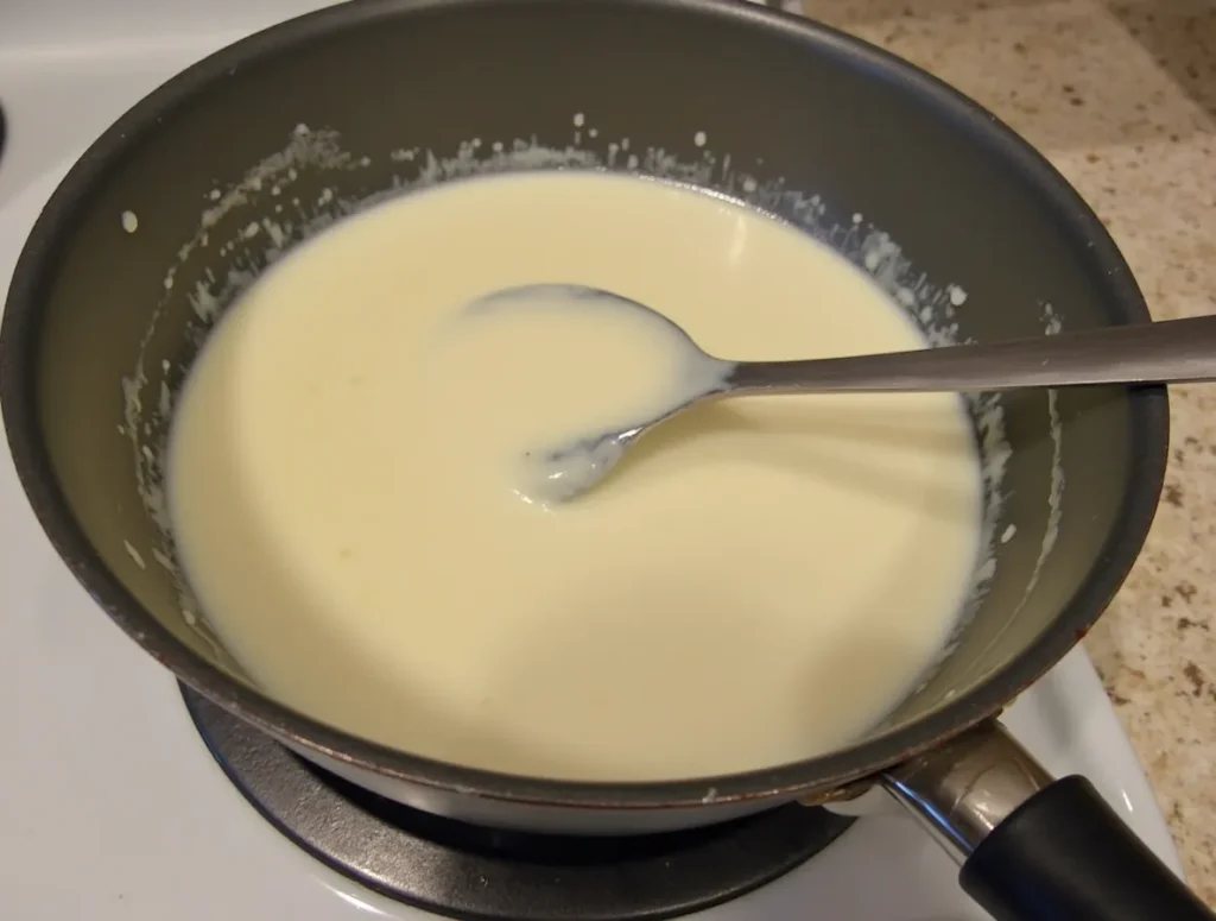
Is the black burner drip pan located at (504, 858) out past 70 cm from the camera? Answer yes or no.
no

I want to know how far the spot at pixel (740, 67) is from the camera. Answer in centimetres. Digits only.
68.8

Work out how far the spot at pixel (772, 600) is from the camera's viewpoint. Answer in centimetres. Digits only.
62.6

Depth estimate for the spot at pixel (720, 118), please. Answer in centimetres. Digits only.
72.0

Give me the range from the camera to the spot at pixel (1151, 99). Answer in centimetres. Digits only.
82.2

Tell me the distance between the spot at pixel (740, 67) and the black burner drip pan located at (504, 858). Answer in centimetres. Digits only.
31.4

